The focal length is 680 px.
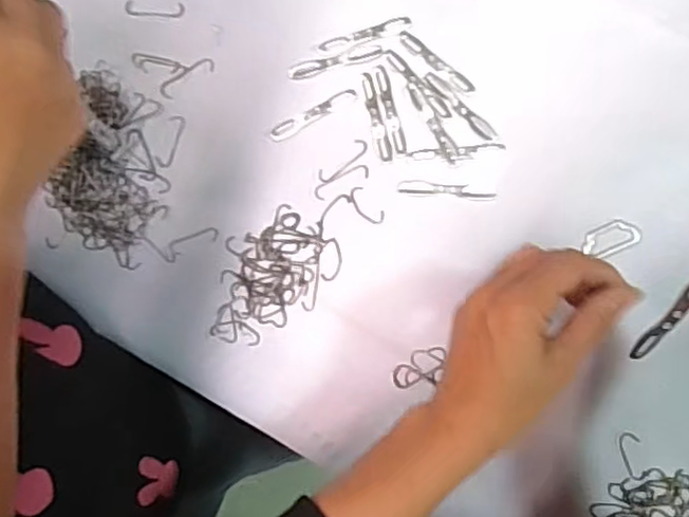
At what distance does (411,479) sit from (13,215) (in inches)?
8.30

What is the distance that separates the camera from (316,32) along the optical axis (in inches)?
20.95

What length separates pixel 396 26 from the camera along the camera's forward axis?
1.709ft

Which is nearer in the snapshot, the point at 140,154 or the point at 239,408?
the point at 239,408

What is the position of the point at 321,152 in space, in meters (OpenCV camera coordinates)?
(-0.014, -0.076, 0.521)

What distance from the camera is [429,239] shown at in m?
0.492

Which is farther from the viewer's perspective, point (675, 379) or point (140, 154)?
point (140, 154)

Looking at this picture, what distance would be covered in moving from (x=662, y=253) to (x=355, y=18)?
280 mm

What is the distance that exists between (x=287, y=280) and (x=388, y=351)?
92 mm

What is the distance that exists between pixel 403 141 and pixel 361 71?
0.062 metres

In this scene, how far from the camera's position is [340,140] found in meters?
0.519

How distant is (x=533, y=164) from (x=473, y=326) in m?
0.189

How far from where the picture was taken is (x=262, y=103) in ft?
1.770

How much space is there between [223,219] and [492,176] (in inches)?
8.05

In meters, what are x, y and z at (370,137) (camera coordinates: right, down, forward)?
(0.021, -0.087, 0.514)

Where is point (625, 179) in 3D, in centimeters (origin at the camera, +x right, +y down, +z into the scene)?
(19.6, -5.4, 46.5)

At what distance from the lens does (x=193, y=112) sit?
0.555 meters

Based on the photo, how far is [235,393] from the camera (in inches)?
19.82

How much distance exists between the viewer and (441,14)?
514mm

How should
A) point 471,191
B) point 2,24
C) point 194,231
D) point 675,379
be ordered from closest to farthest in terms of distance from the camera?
point 2,24 → point 675,379 → point 471,191 → point 194,231

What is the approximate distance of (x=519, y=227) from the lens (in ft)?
1.563

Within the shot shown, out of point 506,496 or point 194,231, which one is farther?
point 194,231

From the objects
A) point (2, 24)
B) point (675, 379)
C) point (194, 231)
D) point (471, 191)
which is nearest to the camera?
point (2, 24)
